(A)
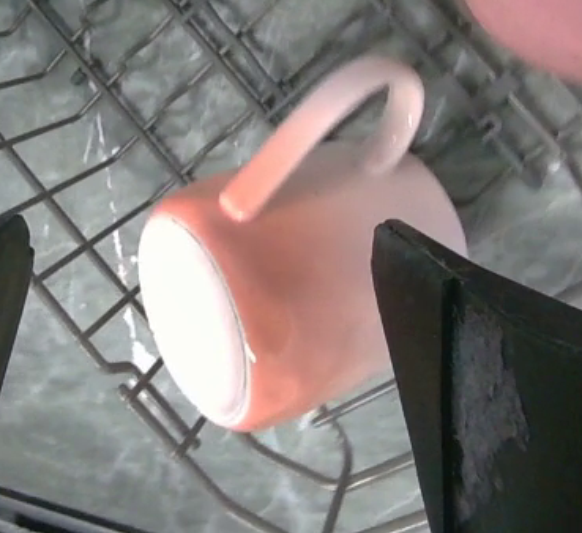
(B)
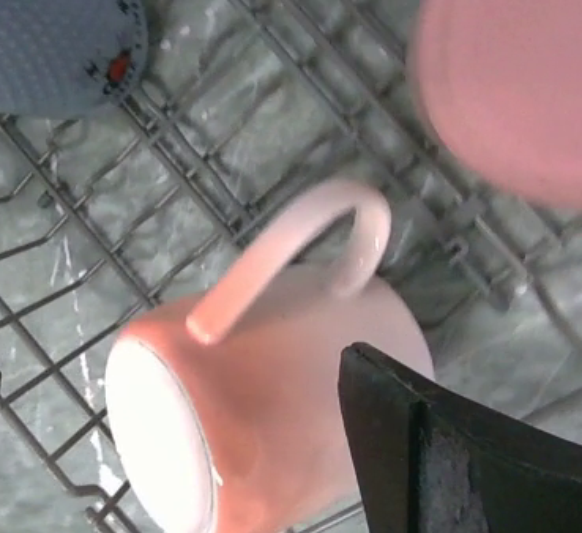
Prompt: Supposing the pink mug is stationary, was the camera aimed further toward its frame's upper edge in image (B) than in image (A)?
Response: yes

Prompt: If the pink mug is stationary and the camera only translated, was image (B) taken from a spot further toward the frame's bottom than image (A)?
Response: no

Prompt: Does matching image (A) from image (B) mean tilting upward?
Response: no

